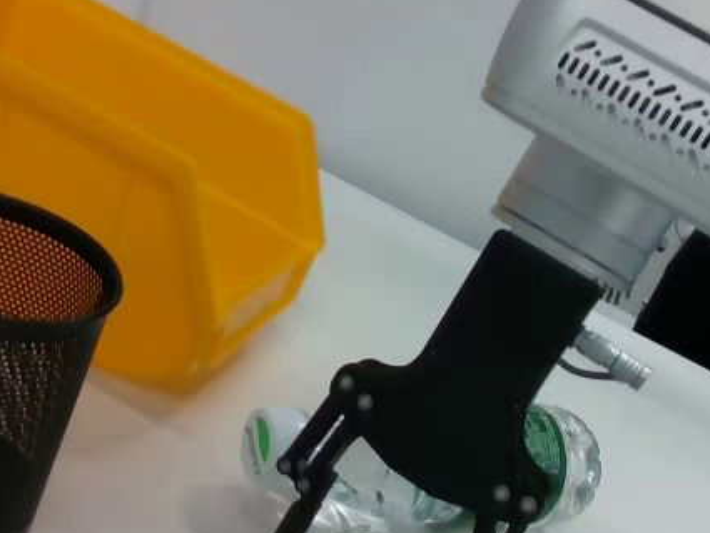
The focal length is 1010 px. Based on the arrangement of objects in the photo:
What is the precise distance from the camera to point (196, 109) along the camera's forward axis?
538 millimetres

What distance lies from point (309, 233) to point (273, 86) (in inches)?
13.42

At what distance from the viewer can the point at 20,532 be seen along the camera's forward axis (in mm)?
354

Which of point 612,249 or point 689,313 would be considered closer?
point 612,249

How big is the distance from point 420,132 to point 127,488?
506 mm

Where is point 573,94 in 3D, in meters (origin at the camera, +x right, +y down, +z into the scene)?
(0.060, -0.048, 0.285)

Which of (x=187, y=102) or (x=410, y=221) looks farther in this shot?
(x=410, y=221)

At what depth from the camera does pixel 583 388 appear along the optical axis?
67.4cm

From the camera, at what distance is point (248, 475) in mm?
418

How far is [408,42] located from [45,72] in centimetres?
34.7

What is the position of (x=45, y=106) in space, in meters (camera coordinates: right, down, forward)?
(-0.127, -0.066, 0.424)

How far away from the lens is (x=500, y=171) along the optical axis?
0.848 m

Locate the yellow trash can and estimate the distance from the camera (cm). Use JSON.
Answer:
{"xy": [54, 162], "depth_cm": 43.3}

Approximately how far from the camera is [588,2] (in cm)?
27.9

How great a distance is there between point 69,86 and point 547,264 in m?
0.334

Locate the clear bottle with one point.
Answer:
[558,458]

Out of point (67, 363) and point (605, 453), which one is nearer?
point (67, 363)

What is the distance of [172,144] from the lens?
548 millimetres

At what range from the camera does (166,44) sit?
0.537 metres
